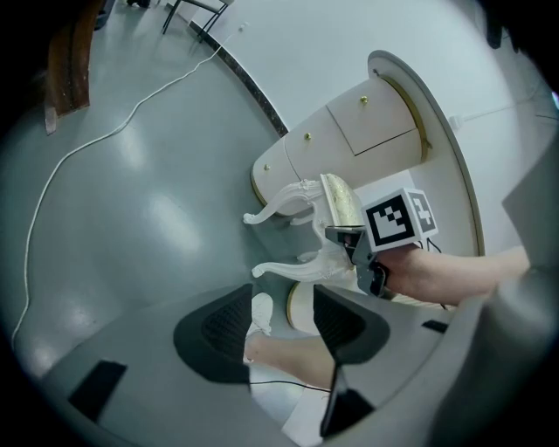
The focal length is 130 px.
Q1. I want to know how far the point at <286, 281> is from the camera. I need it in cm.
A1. 64.4 cm

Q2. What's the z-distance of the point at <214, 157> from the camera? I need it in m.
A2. 0.575 m

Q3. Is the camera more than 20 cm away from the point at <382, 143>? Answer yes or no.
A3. Yes

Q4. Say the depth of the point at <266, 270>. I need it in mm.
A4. 468 mm

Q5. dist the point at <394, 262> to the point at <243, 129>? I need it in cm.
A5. 99.7 cm

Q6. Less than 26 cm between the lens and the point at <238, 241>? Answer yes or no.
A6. No

